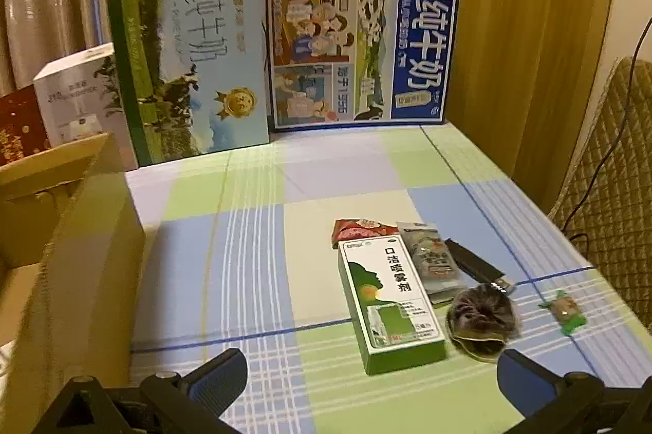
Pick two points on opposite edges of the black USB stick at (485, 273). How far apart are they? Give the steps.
Physical size ≈ 7.3 cm
Endpoints: (448, 249), (512, 291)
Apparent size = √((512 - 448)² + (291 - 249)²) = 77 px
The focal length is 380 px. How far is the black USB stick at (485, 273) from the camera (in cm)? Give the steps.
Distance = focal length · physical size / apparent size = 380 · 7.3 / 77 = 36.0 cm
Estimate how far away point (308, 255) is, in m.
0.36
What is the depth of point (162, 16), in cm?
35.1
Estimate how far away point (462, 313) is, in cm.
28.4
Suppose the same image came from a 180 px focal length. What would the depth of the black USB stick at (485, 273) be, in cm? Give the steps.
Distance = focal length · physical size / apparent size = 180 · 7.3 / 77 = 17.1 cm
